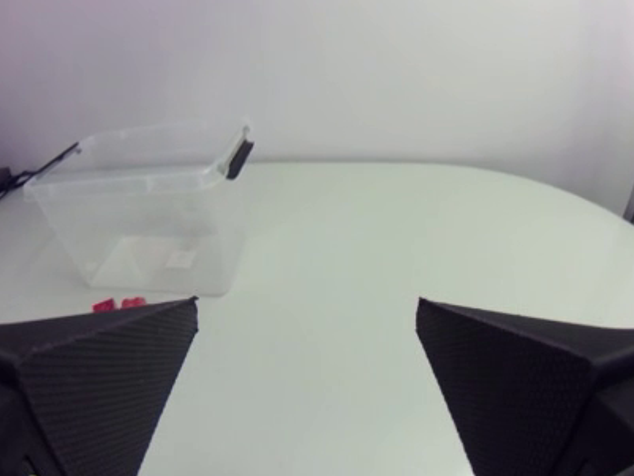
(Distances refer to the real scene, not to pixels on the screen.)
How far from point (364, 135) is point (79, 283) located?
60.4 centimetres

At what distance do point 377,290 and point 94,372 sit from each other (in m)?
0.402

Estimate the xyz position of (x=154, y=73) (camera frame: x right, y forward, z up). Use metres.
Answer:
(-0.361, 0.677, 0.360)

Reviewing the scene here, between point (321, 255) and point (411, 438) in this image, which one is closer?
point (411, 438)

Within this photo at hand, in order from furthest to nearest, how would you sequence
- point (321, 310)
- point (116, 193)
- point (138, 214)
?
point (321, 310) > point (138, 214) > point (116, 193)

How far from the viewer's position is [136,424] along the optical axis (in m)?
0.066

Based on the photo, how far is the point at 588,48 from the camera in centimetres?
52.6

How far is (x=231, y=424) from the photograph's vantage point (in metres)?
0.295

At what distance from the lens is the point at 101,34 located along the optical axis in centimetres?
61.9

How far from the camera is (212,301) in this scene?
43.3 centimetres

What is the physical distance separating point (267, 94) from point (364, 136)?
0.220 metres

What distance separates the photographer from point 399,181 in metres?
0.671

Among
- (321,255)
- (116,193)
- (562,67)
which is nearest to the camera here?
(116,193)

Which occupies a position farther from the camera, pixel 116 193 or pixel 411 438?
pixel 116 193

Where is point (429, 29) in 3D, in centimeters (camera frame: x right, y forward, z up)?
(21.7, 58.0, 39.5)

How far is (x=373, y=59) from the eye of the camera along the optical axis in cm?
63.0

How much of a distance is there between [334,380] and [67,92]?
91.1 centimetres

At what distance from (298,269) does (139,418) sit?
40.8 centimetres

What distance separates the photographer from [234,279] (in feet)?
1.517

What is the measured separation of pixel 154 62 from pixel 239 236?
1.577ft

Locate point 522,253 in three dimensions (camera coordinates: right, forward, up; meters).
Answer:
(0.301, 0.468, -0.027)

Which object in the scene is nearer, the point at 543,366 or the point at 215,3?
the point at 543,366

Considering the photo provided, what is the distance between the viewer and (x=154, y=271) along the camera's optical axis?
0.422 m
